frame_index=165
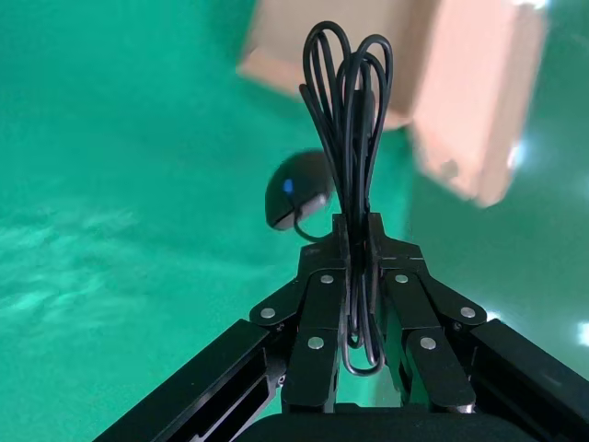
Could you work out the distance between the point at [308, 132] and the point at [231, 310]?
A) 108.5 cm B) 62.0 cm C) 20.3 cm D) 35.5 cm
C
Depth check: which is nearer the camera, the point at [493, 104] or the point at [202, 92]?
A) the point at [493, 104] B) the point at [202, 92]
B
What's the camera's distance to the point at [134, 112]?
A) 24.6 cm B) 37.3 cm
B
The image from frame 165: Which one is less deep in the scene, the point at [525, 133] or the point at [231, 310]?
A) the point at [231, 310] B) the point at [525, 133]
A
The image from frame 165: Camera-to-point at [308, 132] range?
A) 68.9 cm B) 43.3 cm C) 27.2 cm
B
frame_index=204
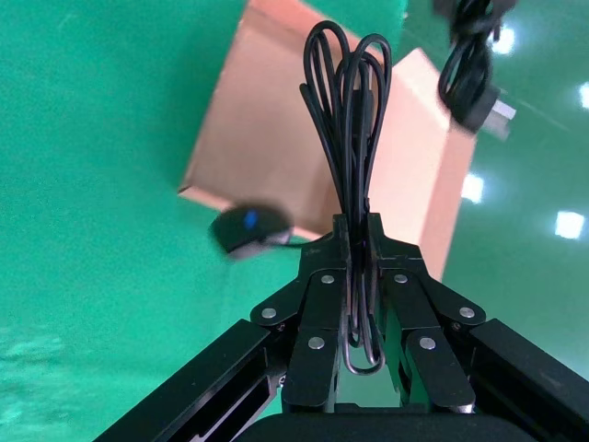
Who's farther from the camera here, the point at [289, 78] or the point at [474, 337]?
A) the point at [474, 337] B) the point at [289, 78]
B
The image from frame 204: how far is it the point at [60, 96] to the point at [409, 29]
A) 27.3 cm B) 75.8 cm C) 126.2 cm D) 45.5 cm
D
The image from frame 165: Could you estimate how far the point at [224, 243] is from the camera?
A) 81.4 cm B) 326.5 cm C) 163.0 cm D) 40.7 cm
D
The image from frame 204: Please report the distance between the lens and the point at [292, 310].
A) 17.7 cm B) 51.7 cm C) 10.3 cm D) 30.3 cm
C
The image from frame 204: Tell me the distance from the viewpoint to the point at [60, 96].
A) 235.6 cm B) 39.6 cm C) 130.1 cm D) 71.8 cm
B
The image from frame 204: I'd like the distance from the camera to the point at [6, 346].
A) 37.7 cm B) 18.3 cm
A
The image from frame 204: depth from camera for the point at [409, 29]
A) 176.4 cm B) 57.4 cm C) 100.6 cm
B
